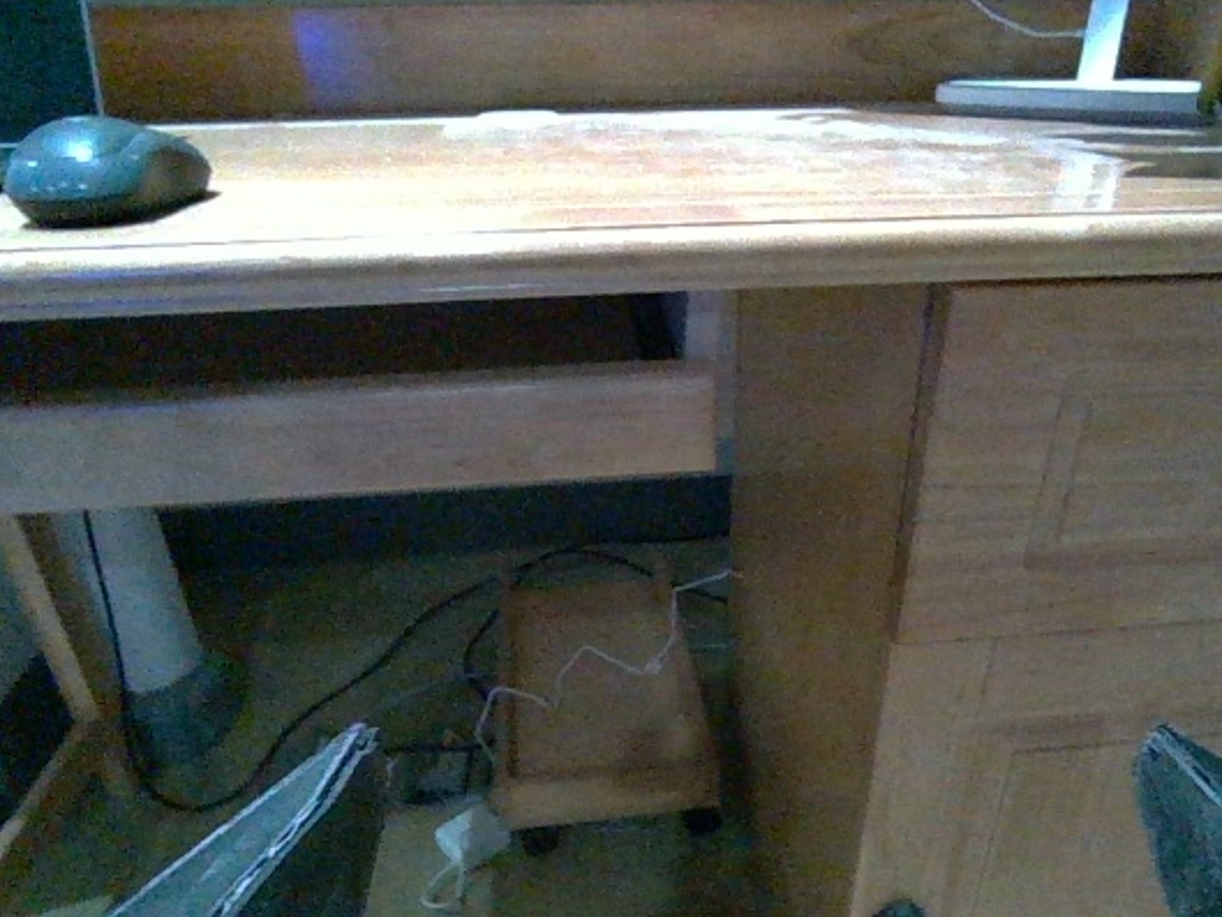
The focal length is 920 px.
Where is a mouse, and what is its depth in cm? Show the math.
Location: (88, 169)
Edges: (8, 170), (209, 170)
Size in pixels = 209 - 8 = 201 px
Physical size ~ 8.6 cm
Depth = focal length * physical size / size in pixels = 920 * 8.6 / 201 = 39.4 cm
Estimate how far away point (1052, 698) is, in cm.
53.5
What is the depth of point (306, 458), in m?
0.381
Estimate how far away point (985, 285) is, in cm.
39.3
